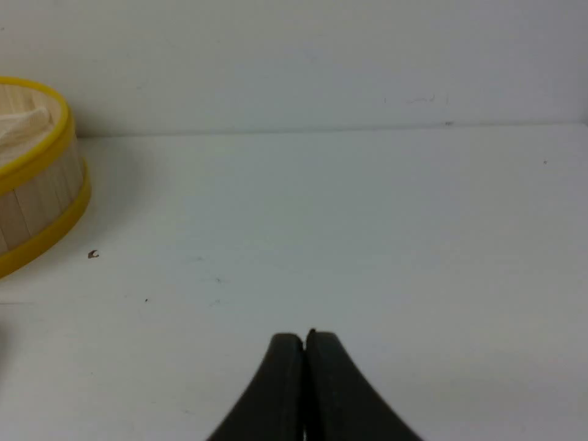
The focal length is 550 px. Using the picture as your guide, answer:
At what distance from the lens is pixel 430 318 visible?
344mm

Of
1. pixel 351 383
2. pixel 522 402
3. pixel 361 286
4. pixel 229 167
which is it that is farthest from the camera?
pixel 229 167

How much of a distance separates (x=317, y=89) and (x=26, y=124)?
0.896 ft

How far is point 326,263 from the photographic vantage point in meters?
0.393

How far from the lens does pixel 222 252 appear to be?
1.346 feet

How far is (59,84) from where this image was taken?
54.9 cm

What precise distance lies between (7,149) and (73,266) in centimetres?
15.7

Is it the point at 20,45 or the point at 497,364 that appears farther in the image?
the point at 20,45

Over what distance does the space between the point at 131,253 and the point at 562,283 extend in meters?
0.301

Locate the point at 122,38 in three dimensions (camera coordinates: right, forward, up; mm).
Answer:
(-160, 520, 170)

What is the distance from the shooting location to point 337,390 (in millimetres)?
89

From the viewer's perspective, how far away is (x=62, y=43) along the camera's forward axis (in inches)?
20.59

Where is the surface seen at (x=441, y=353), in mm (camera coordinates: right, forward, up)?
(85, 320, -76)

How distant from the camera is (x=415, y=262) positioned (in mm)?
391

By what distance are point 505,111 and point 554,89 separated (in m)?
0.048

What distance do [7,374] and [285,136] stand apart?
1.142ft

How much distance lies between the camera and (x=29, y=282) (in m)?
0.387

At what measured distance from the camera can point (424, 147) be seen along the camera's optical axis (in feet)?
1.774

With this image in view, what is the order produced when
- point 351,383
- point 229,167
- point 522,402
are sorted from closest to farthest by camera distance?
point 351,383, point 522,402, point 229,167

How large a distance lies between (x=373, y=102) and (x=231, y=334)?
0.315m

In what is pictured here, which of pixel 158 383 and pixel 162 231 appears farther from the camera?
pixel 162 231

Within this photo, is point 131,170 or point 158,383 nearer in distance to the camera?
point 158,383

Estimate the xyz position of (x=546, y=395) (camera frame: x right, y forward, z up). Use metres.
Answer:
(0.132, 0.293, -0.092)
